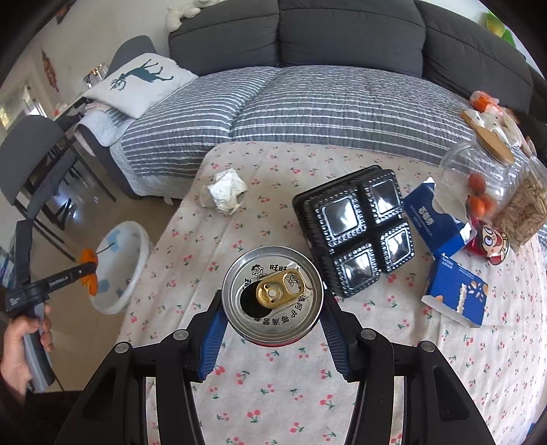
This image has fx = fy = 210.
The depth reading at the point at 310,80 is 470 mm.
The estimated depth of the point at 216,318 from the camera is 88 mm.
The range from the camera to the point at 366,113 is 328 mm.
